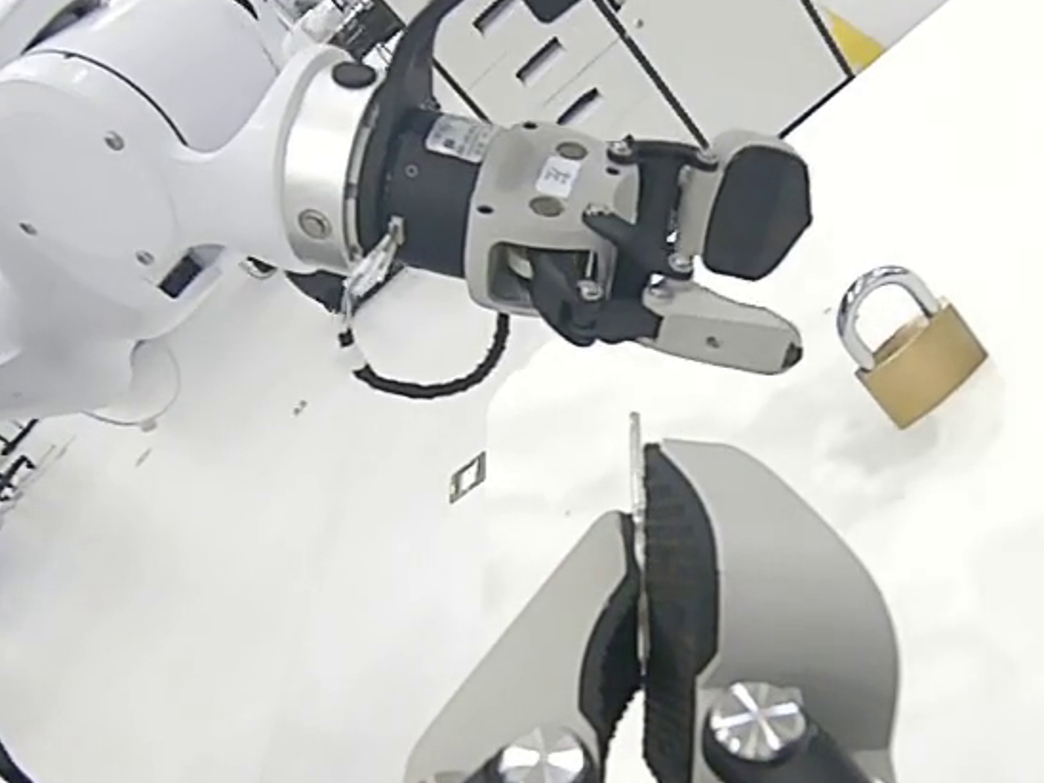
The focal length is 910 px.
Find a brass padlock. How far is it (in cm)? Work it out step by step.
Pixel: (934, 353)
Opposite edges: (857, 374), (946, 303)
Apparent size = √((946 − 857)² + (374 − 303)²) = 114 px
Real size ≈ 4.3 cm
Depth = focal length × real size / apparent size = 910 × 4.3 / 114 = 34.3 cm
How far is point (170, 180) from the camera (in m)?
0.303
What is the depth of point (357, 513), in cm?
299.8
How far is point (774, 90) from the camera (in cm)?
211.4
